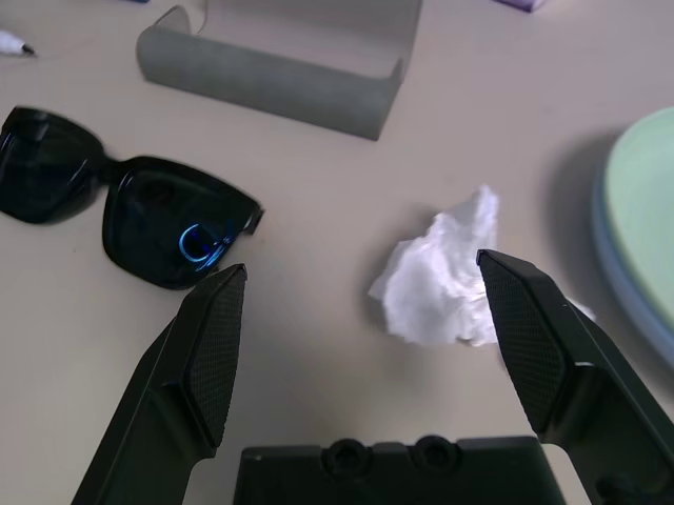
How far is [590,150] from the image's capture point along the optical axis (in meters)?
0.250

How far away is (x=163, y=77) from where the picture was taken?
0.850ft

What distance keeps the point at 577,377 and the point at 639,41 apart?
0.377 m

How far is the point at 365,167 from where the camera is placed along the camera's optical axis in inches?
9.08

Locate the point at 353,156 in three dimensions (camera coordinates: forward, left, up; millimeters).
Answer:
(236, -11, 55)

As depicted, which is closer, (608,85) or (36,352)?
(36,352)

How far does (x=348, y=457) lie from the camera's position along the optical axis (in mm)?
63

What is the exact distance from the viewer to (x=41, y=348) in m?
0.162

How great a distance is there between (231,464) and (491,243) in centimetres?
13.5

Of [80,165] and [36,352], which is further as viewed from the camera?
[80,165]

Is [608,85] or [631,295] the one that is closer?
[631,295]

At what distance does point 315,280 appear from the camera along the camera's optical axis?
0.614 feet

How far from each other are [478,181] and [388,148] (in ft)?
0.178

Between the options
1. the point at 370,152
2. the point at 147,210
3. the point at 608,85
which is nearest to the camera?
the point at 147,210

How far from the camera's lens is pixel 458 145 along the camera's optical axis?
0.246 m

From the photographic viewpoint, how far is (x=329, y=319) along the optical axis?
176 millimetres

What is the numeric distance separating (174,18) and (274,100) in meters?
0.105

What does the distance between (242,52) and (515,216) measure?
0.181m

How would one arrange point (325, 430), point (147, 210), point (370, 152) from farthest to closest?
point (370, 152), point (147, 210), point (325, 430)

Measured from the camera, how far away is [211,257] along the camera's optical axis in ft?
0.587

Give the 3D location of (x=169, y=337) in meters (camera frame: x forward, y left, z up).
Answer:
(0.090, 0.036, -0.019)

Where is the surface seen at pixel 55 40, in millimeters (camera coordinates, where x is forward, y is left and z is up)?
(289, 196, 150)

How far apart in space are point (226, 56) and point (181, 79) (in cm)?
3.5
